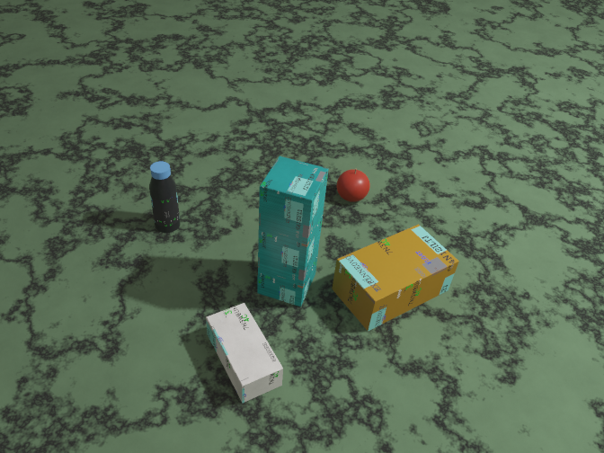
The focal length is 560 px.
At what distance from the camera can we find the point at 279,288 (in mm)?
830

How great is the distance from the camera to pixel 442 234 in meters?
0.982

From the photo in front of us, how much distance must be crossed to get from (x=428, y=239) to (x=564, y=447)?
33.2 centimetres

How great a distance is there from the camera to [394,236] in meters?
0.867

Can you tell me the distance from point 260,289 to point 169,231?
0.203m

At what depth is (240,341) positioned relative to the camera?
2.421ft

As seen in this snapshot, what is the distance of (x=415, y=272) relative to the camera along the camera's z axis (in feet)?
2.673

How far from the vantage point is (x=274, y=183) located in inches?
28.19

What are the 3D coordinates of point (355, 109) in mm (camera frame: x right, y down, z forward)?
(121, -266, 1270)

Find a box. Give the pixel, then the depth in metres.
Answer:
[393,276], 0.806 metres

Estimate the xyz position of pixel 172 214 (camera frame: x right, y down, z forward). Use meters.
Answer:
(-0.214, -0.020, 0.916)

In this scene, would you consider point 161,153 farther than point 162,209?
Yes

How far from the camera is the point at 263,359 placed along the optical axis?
72.1 centimetres

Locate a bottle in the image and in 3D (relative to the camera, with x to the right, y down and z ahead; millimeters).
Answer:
[164, 198], at (-220, -45, 887)

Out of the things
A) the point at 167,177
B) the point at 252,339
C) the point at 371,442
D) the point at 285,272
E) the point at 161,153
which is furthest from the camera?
the point at 161,153

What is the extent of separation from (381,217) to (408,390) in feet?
1.139

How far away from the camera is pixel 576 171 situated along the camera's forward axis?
1149mm

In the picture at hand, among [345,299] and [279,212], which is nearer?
[279,212]

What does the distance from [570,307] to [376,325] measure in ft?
1.036
